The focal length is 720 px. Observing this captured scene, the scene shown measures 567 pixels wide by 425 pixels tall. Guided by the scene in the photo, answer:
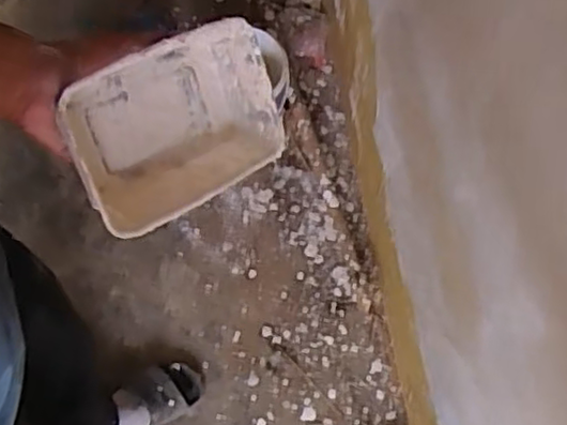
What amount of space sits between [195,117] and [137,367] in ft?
2.842

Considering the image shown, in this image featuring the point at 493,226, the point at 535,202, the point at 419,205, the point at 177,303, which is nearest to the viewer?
the point at 535,202

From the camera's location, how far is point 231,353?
54.40 inches

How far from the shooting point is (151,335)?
4.632 feet

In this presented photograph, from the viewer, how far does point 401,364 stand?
135.6cm

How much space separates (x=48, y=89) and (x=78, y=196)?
3.570 ft

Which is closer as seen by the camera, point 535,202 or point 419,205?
point 535,202

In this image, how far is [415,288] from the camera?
114.8 cm

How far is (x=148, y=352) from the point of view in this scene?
4.580ft

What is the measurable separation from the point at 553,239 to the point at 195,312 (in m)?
0.908

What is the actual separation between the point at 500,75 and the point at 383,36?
42.9 cm

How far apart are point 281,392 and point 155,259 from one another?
0.368 metres

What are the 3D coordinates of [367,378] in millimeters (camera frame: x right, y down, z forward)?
(158, 313, 1360)

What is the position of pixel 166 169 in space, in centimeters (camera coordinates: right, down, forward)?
(-9.7, -3.6, 59.8)

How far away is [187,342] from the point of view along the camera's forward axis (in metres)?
1.404

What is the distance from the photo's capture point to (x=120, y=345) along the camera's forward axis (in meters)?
1.400

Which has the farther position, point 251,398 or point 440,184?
point 251,398

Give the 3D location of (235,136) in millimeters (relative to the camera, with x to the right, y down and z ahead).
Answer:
(-42, -66, 630)

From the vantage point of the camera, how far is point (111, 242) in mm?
1469

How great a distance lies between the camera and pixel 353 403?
4.421 ft

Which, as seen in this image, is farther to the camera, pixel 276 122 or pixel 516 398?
pixel 516 398

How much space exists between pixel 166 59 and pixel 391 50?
0.552m

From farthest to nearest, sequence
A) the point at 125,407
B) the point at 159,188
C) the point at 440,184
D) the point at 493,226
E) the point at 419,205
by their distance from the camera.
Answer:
the point at 125,407
the point at 419,205
the point at 440,184
the point at 493,226
the point at 159,188
